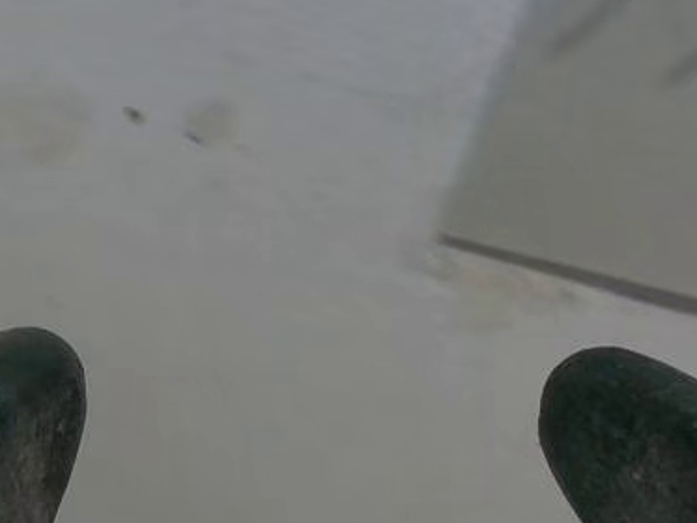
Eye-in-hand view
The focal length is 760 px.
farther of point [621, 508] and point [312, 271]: point [312, 271]
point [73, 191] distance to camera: 40.6 cm
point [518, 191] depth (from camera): 44.4 cm
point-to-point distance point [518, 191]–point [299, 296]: 13.7 cm
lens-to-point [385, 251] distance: 44.6 cm
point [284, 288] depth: 44.4 cm
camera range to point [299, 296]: 44.8 cm
